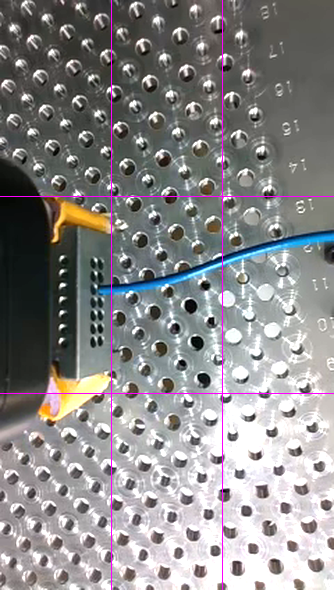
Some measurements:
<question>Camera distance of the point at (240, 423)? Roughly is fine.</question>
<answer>0.22 metres from the camera.</answer>
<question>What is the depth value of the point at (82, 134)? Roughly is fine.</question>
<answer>The camera is 0.23 metres from the point at (82, 134).</answer>
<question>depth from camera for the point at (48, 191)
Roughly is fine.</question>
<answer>The point at (48, 191) sits about 0.24 metres away.</answer>
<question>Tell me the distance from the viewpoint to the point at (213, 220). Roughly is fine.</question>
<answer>Its depth is about 0.22 metres.</answer>
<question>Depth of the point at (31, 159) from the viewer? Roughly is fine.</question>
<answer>It's 0.24 metres away.</answer>
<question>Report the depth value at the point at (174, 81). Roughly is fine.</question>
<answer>I'd estimate 0.22 metres.</answer>
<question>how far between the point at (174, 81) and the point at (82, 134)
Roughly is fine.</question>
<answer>Approximately 0.06 metres.</answer>
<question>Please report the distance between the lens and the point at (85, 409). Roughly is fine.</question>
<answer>Maybe 0.24 metres.</answer>
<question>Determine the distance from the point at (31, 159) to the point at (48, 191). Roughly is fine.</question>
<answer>It's about 0.02 metres.</answer>
